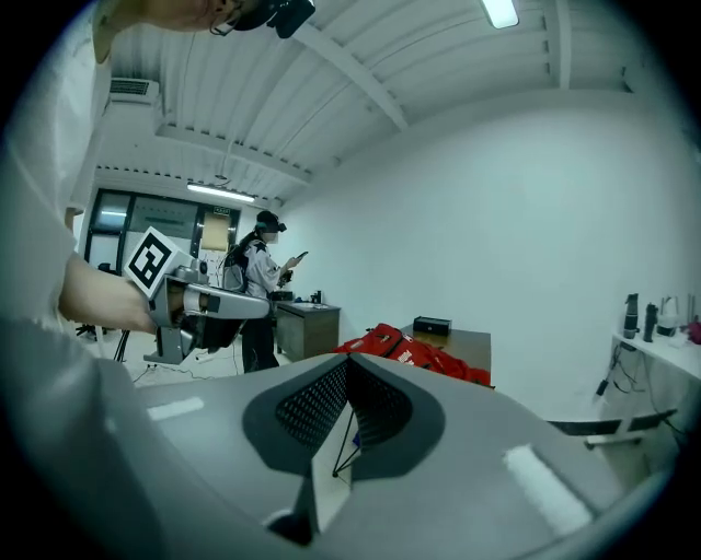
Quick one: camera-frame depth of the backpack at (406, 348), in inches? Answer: 21 in.
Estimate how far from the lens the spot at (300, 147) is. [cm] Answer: 200 cm.
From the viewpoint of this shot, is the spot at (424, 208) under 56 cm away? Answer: No.
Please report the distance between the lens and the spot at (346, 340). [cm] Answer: 184 cm.
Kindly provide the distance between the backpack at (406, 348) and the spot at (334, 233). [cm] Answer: 182 cm.
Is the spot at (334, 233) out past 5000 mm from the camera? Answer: No.
